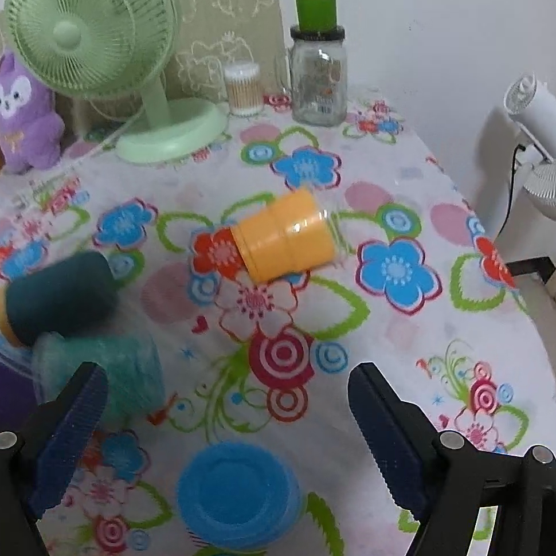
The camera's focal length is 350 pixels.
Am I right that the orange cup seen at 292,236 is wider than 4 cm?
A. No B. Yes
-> B
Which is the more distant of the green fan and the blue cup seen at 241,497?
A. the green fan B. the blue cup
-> A
